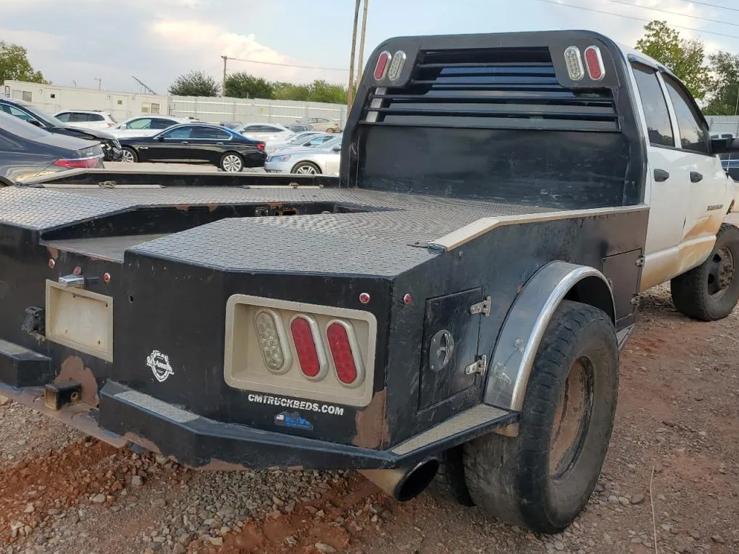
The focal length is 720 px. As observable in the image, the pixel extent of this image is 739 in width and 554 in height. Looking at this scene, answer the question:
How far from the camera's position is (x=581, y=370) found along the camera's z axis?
9.69 feet

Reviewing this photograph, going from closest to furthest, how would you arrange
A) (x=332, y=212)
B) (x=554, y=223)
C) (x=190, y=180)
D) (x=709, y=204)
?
(x=554, y=223) < (x=332, y=212) < (x=190, y=180) < (x=709, y=204)

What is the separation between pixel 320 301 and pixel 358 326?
0.12m

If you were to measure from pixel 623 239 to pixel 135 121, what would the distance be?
2243cm

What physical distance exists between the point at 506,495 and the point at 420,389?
0.69m

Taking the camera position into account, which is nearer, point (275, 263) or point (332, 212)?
point (275, 263)

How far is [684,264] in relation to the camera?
4.97 metres

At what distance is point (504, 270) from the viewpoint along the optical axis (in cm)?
242

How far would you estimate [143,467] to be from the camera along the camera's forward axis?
3.25 metres

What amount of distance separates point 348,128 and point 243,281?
120 inches

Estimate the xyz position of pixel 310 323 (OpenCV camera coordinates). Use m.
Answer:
(-0.16, 0.13, 2.01)

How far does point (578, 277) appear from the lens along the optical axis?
8.83 ft

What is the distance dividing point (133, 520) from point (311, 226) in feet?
4.48

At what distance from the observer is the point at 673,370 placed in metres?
4.90

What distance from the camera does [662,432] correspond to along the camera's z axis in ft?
12.8

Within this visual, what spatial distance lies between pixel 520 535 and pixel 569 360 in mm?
774

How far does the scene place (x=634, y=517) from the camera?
9.95ft

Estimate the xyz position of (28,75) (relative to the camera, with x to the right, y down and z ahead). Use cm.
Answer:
(-3237, -1918, 7014)

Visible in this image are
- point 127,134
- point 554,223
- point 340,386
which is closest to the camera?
point 340,386

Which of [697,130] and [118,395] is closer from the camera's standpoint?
[118,395]

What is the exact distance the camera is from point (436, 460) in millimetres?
2212

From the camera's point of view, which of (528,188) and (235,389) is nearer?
(235,389)

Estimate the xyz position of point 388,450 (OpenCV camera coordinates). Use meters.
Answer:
(0.05, 0.49, 2.02)
